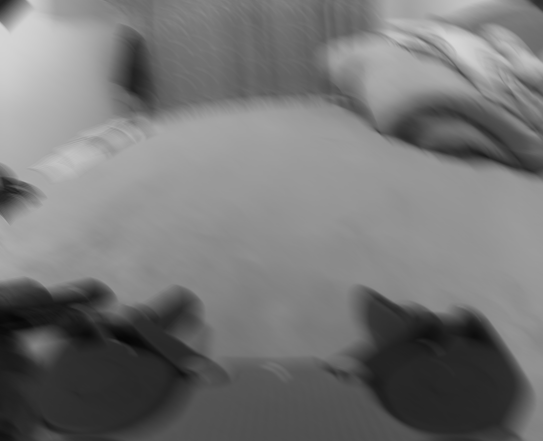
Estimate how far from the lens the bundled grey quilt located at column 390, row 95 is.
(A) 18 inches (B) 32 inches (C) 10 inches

A

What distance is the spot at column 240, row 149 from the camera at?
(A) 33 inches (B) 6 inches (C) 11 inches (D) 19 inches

D

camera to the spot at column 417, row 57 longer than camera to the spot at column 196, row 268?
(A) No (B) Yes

B

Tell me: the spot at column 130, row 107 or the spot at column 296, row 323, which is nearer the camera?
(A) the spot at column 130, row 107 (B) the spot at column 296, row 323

B

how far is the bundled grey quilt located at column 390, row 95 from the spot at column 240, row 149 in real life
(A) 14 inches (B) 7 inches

A

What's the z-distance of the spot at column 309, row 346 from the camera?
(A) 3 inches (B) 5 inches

B

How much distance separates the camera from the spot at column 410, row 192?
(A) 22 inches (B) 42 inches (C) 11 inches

C

